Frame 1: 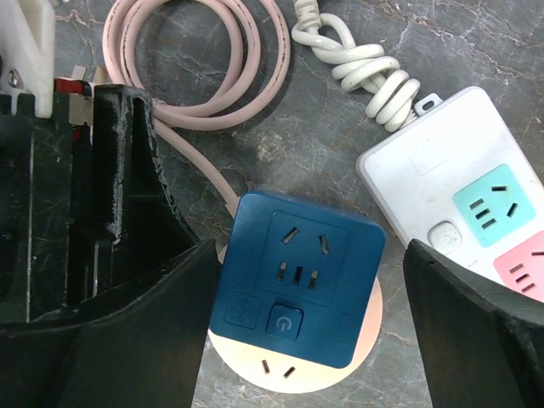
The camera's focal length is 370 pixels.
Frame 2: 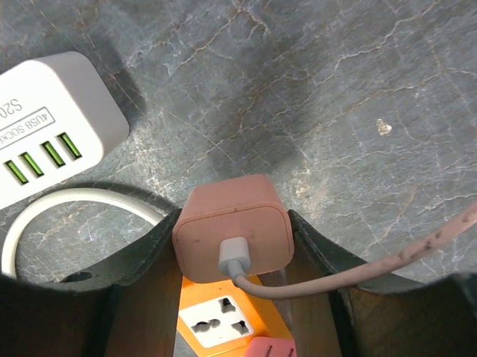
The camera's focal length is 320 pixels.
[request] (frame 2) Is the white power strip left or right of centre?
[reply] left
